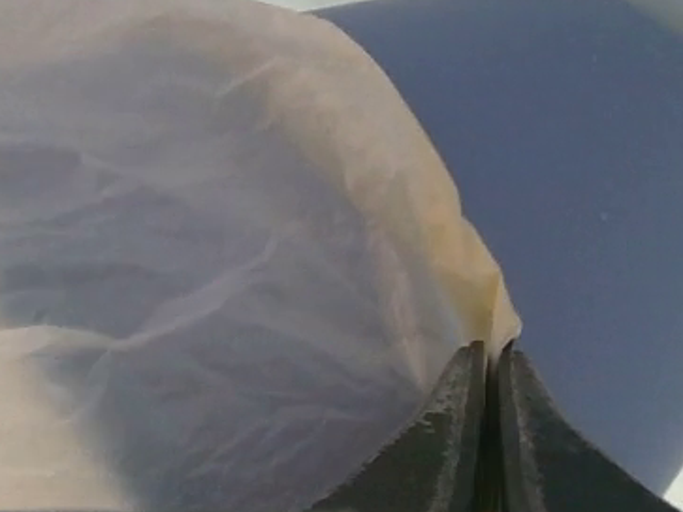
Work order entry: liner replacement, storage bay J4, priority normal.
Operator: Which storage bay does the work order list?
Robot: Bay J4
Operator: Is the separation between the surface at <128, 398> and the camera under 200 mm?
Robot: Yep.
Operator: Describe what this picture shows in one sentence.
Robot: Dark gripper fingers pinch the edge of a thin, crinkled, translucent whitish sheet or bag in front of a smooth blue surface.
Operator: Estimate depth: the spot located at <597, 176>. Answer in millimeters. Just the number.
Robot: 218
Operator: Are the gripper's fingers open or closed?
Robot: Closed, pinching thin material
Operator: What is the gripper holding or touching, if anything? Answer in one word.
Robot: Plastic
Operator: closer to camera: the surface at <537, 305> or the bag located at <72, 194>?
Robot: bag located at <72, 194>
